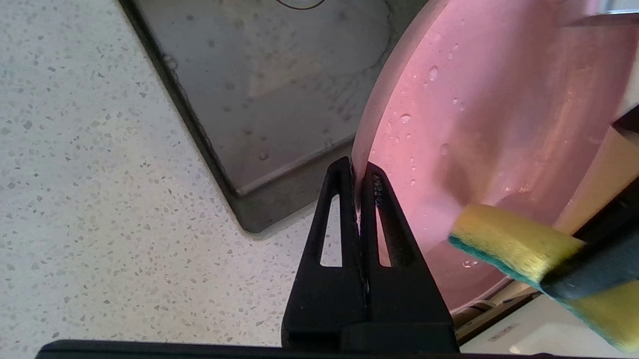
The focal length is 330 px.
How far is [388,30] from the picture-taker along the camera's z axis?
55.8cm

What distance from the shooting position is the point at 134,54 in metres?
0.229

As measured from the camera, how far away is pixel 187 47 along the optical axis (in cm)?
43.0

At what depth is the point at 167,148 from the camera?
236mm

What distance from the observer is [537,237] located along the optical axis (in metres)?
0.161

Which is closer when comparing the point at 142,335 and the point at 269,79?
the point at 142,335

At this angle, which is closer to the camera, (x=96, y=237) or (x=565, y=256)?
(x=565, y=256)

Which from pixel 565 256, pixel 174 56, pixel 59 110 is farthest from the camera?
pixel 174 56

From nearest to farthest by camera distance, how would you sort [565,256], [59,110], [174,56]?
[565,256]
[59,110]
[174,56]

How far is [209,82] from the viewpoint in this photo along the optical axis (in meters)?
0.442

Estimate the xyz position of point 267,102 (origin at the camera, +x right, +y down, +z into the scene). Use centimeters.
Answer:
(-7.8, -12.0, 47.5)

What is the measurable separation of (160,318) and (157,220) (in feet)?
0.238

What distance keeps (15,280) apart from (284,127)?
0.346 meters

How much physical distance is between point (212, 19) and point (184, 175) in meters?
0.304

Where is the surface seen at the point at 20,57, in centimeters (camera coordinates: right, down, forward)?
(-19.3, -8.2, 20.7)

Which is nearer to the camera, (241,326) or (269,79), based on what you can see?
(241,326)

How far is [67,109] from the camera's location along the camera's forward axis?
0.215m

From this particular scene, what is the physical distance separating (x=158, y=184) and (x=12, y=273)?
0.104m

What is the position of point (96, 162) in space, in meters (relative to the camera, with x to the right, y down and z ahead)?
(-0.154, -0.015, 0.221)

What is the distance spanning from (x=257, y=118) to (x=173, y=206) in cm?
25.9

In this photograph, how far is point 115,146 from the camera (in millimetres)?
225

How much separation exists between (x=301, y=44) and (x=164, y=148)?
33.4 cm

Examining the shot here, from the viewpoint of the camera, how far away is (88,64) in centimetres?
21.9
